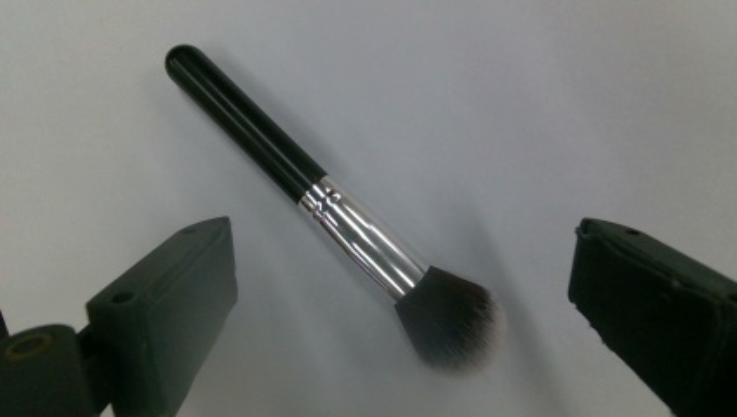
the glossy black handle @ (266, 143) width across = 16 millimeters
